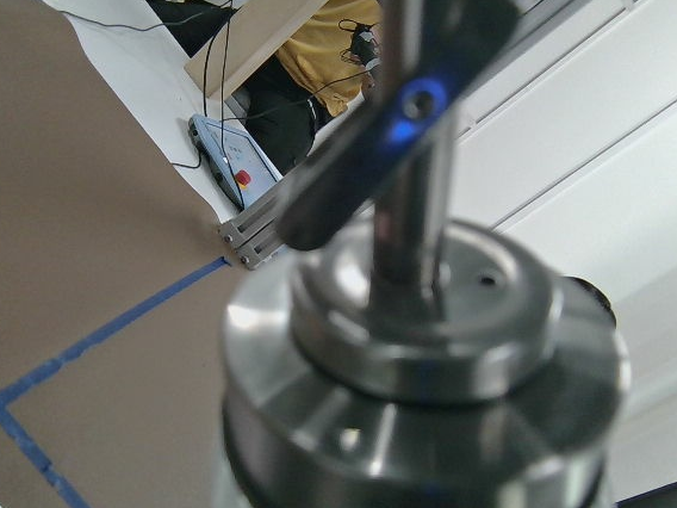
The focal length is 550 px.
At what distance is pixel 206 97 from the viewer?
4.219 feet

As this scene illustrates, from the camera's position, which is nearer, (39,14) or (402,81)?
(402,81)

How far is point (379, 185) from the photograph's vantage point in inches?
4.06

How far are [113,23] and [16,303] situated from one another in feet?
2.99

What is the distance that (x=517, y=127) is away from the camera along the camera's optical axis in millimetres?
2386

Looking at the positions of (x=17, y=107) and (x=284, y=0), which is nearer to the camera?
(x=17, y=107)

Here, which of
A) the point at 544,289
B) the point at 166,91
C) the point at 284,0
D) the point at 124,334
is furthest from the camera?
the point at 284,0

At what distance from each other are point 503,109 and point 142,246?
214.4cm

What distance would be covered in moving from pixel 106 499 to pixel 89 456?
0.03 meters

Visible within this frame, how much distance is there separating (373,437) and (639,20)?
2.60m

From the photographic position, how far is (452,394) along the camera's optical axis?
104 millimetres

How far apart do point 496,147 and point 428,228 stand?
2.45 m

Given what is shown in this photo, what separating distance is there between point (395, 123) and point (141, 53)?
3.848 ft

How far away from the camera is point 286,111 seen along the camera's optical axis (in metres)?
1.56

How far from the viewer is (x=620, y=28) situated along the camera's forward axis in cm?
223.2

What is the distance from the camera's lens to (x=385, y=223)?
0.11 meters

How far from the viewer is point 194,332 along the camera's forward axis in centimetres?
51.9

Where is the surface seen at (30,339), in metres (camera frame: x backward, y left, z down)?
(-0.367, 0.208, 0.058)

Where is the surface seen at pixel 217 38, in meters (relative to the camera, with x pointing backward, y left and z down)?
(-1.254, 0.275, -0.490)

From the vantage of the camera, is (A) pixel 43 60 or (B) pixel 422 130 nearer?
(B) pixel 422 130

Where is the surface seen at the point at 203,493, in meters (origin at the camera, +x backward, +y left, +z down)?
(-0.406, 0.101, 0.178)

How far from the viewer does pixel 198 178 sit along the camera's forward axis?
98.5 cm

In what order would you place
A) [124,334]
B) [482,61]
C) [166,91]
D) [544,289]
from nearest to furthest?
[482,61] < [544,289] < [124,334] < [166,91]
